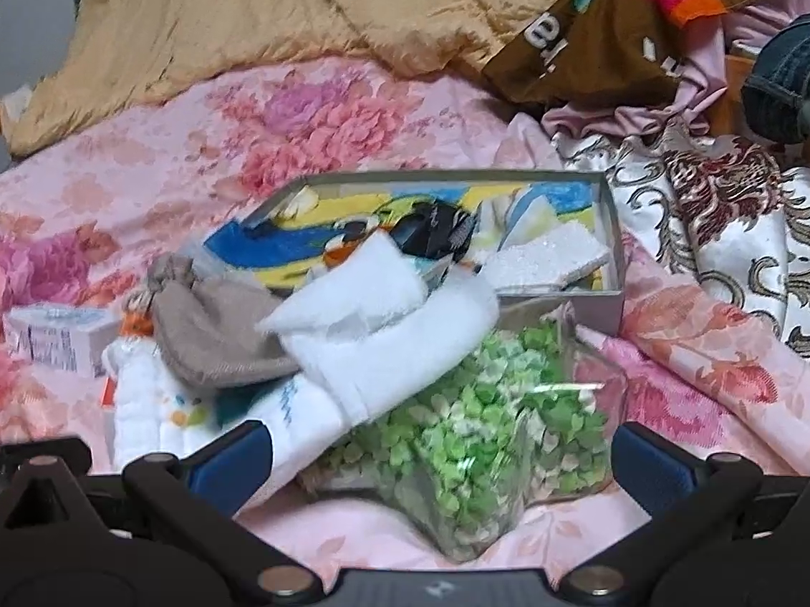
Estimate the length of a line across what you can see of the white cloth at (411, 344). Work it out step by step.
True size ≈ 9.0 cm
Edge pixels: (316, 382), (498, 310)
Size in pixels = √((498 − 316)² + (382 − 310)²) = 196 px
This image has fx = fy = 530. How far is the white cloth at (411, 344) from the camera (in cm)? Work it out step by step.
Distance = focal length × true size / size in pixels = 530 × 9.0 / 196 = 24.3 cm
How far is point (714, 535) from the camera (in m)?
0.062
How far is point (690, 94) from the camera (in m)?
0.561
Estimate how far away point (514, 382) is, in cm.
26.1
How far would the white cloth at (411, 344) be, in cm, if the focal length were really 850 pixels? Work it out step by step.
Distance = focal length × true size / size in pixels = 850 × 9.0 / 196 = 39.0 cm
